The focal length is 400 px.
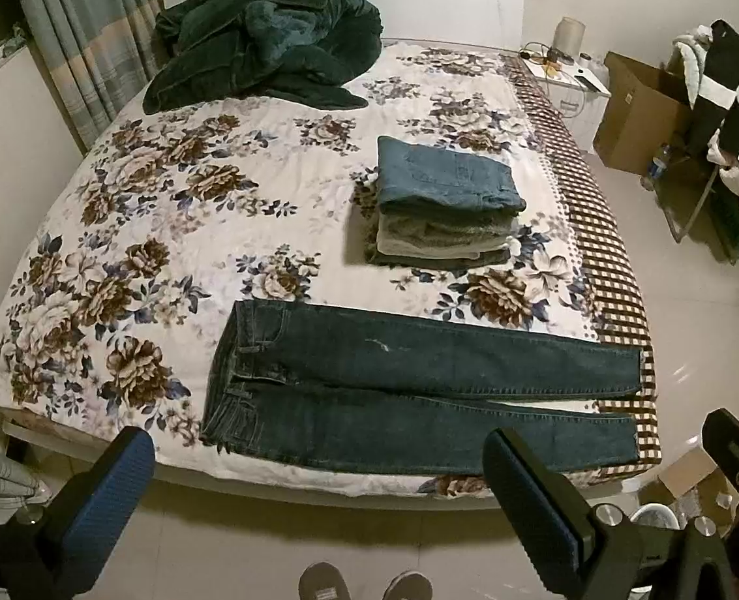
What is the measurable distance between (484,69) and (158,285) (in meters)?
1.45

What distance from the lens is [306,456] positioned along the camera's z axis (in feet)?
2.08

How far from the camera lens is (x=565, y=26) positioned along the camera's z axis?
4.779 ft

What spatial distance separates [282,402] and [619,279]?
798 mm

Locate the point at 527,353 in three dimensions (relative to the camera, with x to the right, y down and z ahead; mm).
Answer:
(305, 100, 720)

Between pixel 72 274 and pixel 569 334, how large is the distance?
114.9cm

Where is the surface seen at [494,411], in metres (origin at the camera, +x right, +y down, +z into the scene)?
(0.229, 0.197, 0.679)

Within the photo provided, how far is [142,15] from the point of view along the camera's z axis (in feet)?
4.22

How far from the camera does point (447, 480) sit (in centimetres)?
62.8

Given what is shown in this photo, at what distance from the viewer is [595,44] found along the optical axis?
152.7 centimetres

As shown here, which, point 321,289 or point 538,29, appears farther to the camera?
point 538,29

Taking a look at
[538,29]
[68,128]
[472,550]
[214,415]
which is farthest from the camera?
[538,29]

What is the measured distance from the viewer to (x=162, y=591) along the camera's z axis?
76.4 cm

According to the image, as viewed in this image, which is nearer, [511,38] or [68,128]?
[68,128]

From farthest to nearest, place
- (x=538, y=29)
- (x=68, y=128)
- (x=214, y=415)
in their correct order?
1. (x=538, y=29)
2. (x=68, y=128)
3. (x=214, y=415)

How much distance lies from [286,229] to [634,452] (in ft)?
2.90

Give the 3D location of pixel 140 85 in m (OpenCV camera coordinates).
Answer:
(-1.027, -1.026, 1.438)

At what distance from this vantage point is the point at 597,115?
1.57m

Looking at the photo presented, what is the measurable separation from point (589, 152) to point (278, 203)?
1757 millimetres

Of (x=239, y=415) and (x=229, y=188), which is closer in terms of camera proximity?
(x=239, y=415)

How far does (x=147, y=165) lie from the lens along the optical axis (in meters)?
0.99

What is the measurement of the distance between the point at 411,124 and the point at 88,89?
121.3 centimetres

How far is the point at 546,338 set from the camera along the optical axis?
73.5 cm
